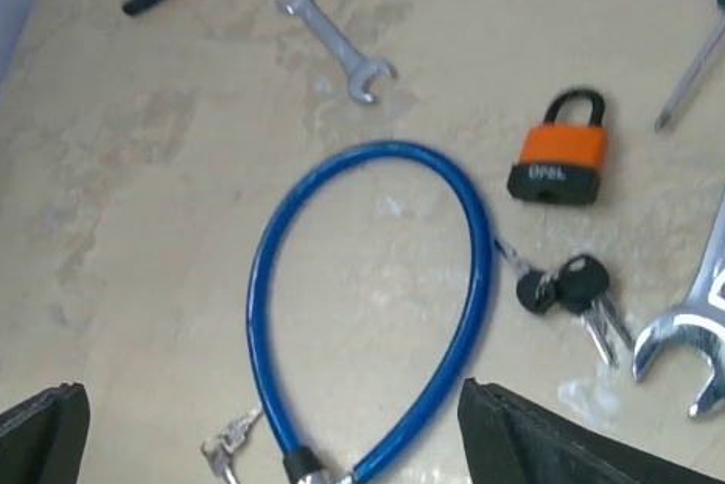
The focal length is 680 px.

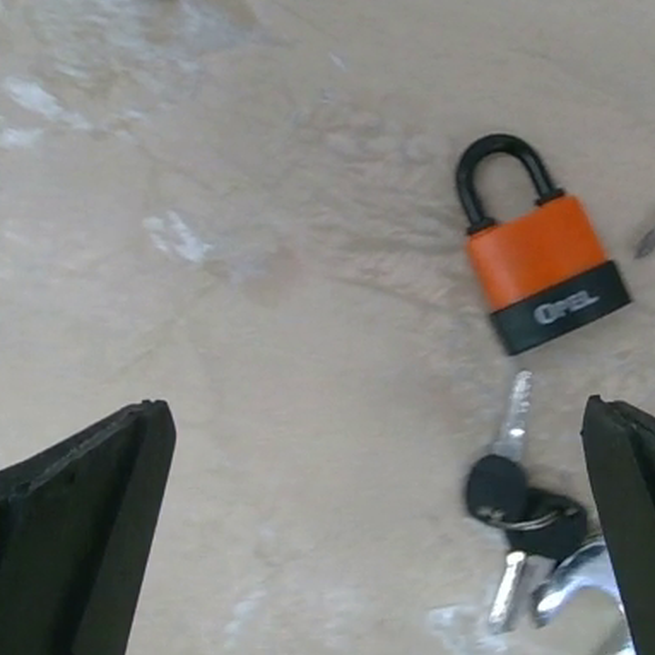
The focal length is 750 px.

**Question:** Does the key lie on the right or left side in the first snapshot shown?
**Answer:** Left

